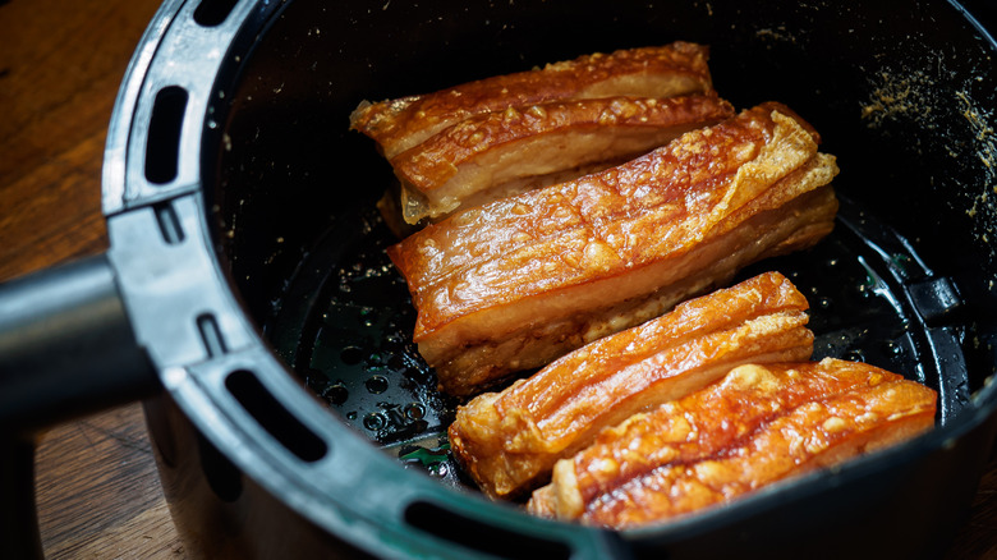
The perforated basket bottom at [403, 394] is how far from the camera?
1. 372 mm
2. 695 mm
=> 1. 372 mm
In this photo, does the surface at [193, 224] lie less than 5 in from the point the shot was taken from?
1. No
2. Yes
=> 1. No
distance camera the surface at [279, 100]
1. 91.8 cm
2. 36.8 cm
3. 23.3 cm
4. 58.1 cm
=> 2. 36.8 cm
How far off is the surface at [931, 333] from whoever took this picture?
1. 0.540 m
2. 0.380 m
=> 2. 0.380 m
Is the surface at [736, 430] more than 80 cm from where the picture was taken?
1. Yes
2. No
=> 2. No
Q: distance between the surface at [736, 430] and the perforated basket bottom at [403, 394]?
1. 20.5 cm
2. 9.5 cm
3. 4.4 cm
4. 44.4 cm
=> 2. 9.5 cm
